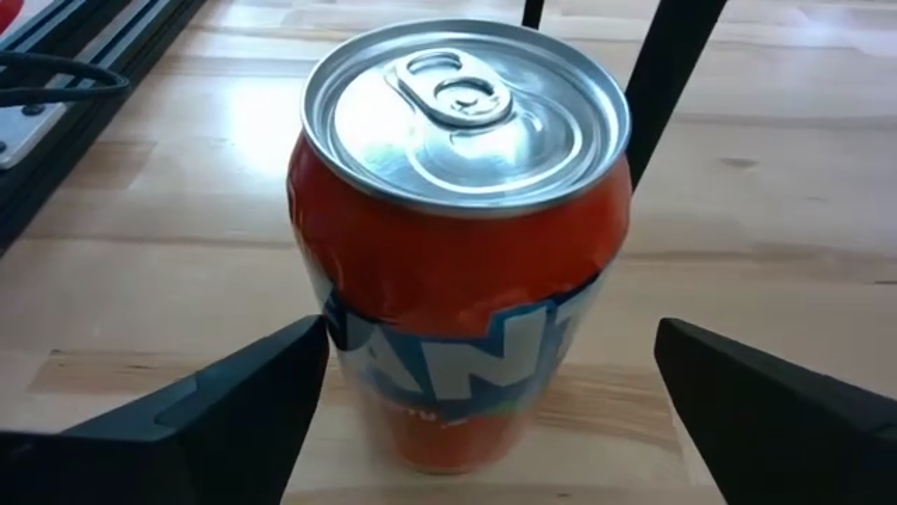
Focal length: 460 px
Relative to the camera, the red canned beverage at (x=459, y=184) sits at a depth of 7.4 cm.
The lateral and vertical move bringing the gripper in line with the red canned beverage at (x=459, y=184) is 0.9 cm to the left and 4.1 cm up.
